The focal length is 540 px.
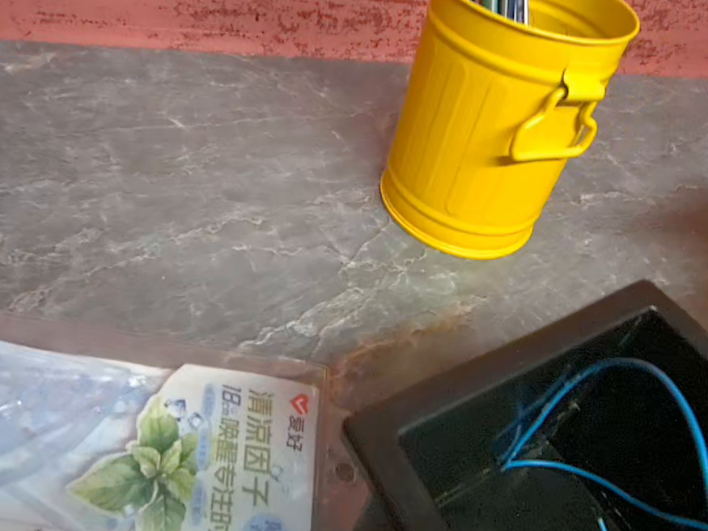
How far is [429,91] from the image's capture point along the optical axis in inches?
10.30

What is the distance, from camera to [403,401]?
0.134 meters

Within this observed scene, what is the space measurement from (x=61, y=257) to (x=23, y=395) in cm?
7.1

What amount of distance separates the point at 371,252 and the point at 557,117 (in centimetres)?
10.5

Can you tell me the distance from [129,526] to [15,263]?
0.427 ft

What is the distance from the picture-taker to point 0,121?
30.0 cm

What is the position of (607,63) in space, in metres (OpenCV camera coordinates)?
(0.104, -0.079, 0.234)

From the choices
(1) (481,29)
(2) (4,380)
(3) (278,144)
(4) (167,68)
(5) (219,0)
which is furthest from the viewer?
(5) (219,0)

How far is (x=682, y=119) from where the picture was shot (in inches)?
18.51

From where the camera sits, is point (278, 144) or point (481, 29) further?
point (278, 144)

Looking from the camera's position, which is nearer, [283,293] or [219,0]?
[283,293]

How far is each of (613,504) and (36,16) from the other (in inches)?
17.58

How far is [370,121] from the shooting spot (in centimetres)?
37.4

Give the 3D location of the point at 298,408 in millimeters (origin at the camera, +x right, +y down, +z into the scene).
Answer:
(-23, 52, 211)

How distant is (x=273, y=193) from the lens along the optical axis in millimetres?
303

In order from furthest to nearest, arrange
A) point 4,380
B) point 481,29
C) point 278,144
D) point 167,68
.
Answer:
1. point 167,68
2. point 278,144
3. point 481,29
4. point 4,380

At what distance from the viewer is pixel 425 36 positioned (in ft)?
0.840

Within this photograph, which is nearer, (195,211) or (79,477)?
(79,477)

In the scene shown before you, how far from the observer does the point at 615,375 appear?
189 mm

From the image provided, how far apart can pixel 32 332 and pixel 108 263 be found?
4.6 cm

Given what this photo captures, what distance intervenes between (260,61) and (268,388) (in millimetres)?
270

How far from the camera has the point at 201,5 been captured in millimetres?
406

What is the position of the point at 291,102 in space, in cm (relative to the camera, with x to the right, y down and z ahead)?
(-4.5, -10.6, 37.3)
